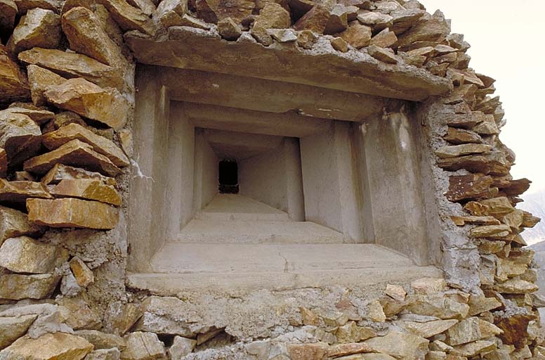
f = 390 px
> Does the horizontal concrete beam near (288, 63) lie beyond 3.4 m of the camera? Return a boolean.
False
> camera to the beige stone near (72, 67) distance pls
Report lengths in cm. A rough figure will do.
Relative to the camera, the beige stone near (72, 67) sits at a depth of 142 cm.
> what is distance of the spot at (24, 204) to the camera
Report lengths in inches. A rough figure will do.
The spot at (24, 204) appears at a camera distance of 50 in.
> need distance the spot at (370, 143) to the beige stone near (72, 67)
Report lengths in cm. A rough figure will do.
The straight-line distance between the spot at (370, 143) and the beige stone near (72, 67) is 154 cm.
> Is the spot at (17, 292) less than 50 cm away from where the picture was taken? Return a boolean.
False
